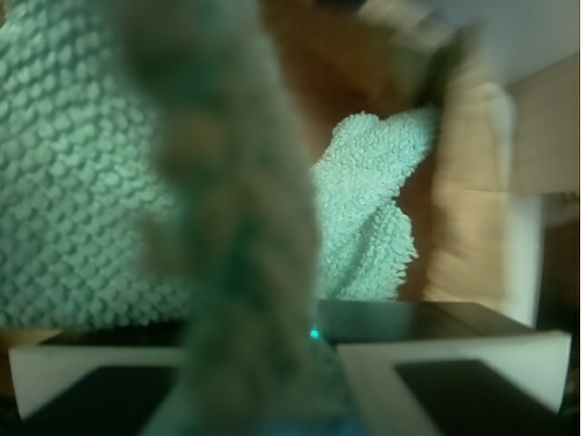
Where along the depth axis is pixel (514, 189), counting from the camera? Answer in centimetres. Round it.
Approximately 18 centimetres.
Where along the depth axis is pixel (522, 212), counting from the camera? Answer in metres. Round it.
Approximately 0.19 metres.
